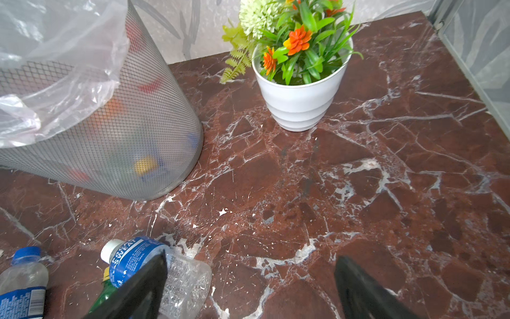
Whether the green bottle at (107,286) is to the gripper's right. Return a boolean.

False

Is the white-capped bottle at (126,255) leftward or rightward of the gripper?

Left.

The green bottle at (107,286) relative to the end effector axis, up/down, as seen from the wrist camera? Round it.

Down 18 cm.

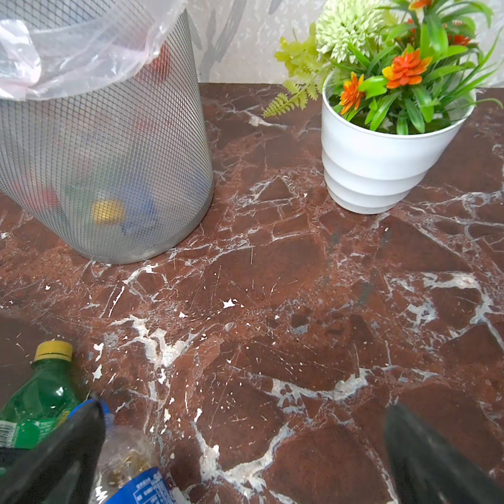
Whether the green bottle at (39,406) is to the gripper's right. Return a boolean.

False

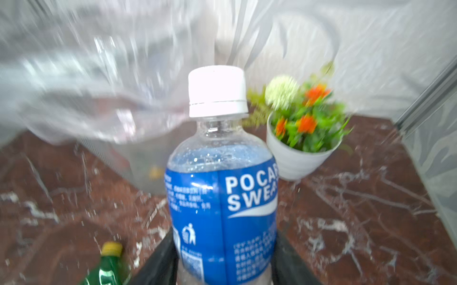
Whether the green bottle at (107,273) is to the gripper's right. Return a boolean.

False

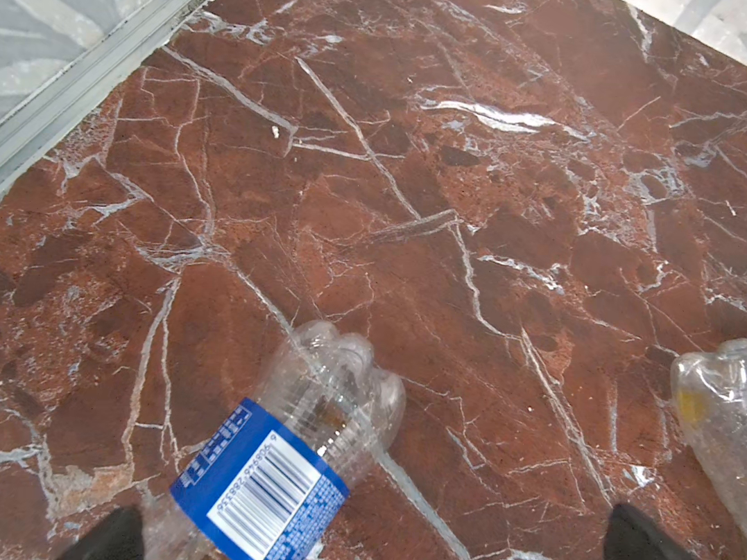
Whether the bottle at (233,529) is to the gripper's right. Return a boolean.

False

